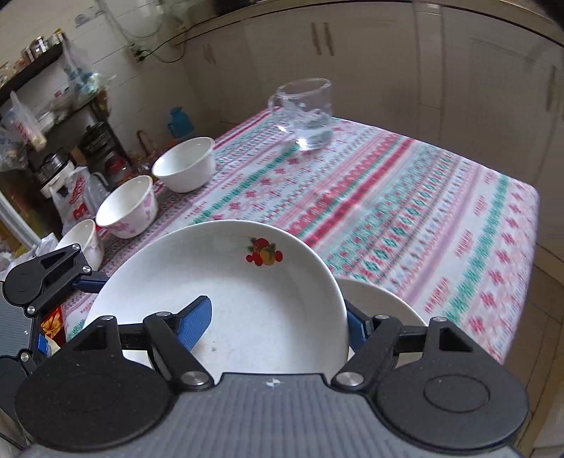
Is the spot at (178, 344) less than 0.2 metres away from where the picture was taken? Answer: Yes.
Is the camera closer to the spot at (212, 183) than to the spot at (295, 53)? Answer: Yes.
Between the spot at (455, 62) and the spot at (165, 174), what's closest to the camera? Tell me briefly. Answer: The spot at (165, 174) is nearer the lens.
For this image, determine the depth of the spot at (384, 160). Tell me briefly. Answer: Estimated at 0.330 metres.
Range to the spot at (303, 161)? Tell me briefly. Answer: The camera is 0.372 metres from the spot at (303, 161).
